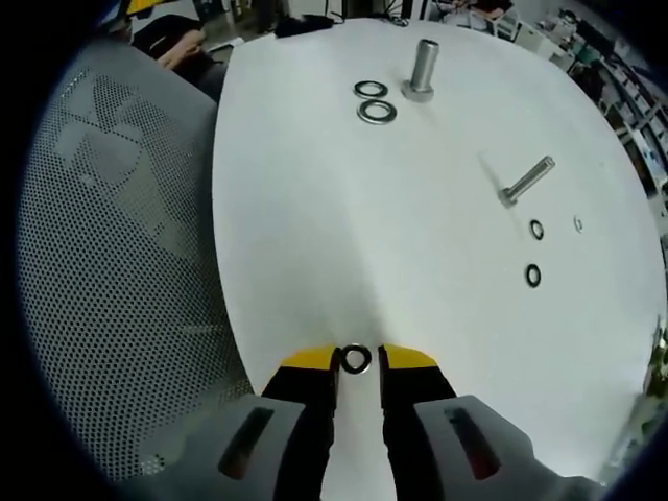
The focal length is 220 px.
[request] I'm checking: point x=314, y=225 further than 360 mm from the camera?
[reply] No
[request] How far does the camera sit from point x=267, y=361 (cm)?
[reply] About 12.3 cm.
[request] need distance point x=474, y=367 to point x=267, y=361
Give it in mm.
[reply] The distance is about 139 mm.
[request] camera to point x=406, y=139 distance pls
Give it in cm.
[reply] 16.5 cm or so.
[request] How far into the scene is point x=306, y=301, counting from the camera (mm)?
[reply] The depth is 133 mm.
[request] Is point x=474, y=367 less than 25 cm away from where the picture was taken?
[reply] Yes
